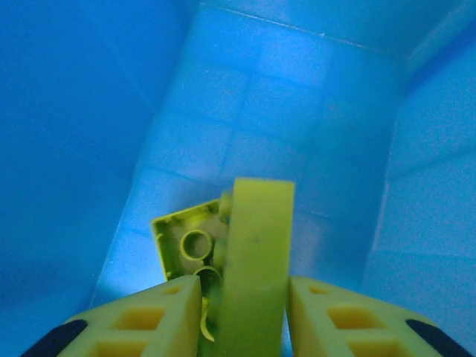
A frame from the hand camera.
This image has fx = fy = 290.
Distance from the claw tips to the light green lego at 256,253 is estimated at 0.7 inches.
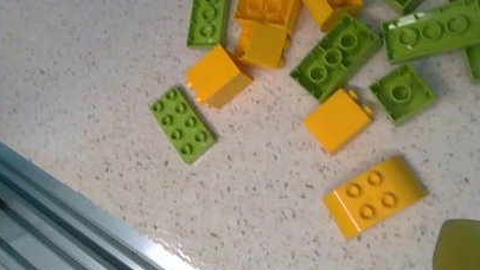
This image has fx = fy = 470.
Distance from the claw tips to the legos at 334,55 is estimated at 10.9 inches.
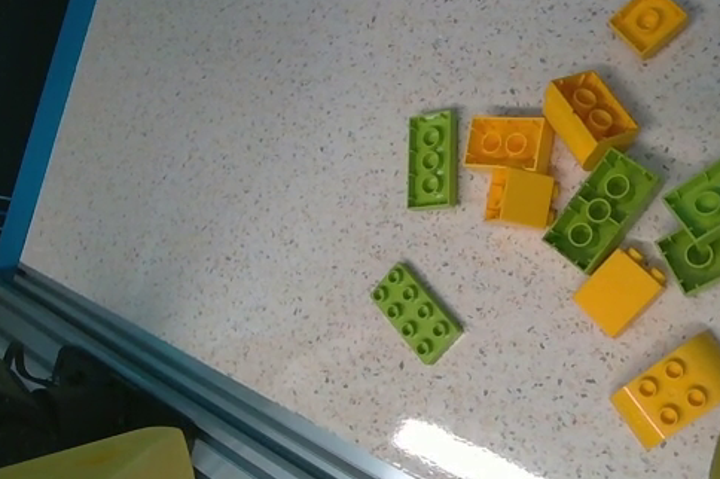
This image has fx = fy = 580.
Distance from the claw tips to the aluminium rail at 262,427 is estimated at 15.2 inches.
